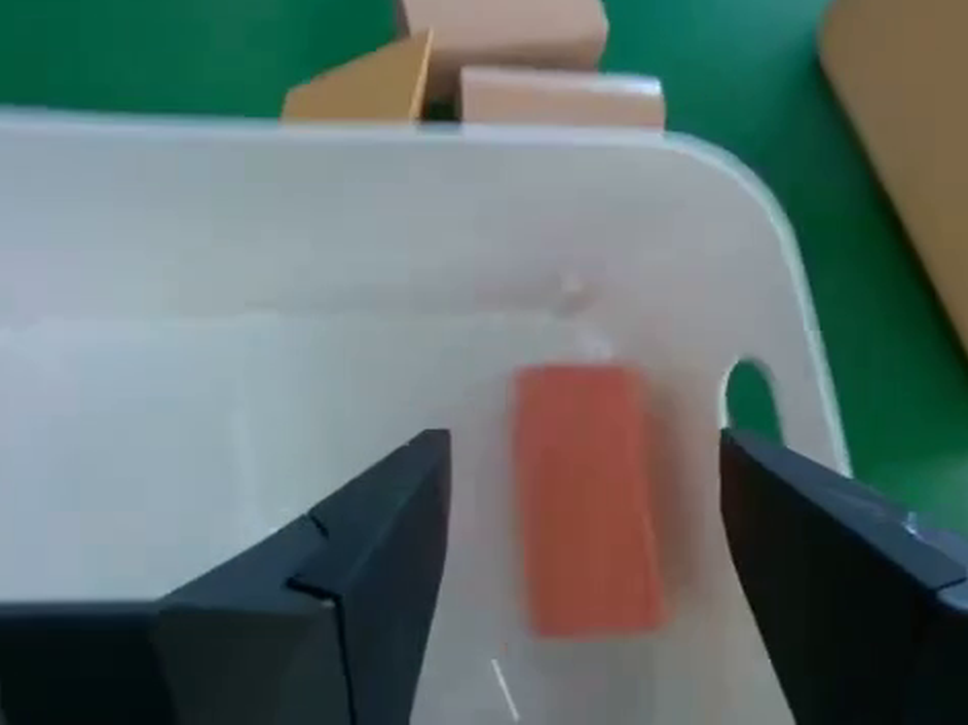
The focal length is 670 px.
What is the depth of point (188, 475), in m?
0.163
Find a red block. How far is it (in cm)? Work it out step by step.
Pixel: (586, 498)
Edges: (576, 363), (595, 636)
Size in pixels = √((595 - 576)² + (636 - 363)²) = 274 px
True size ≈ 6.2 cm
Depth = focal length × true size / size in pixels = 670 × 6.2 / 274 = 15.2 cm
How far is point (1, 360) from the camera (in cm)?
16.2
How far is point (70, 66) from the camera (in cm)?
19.2
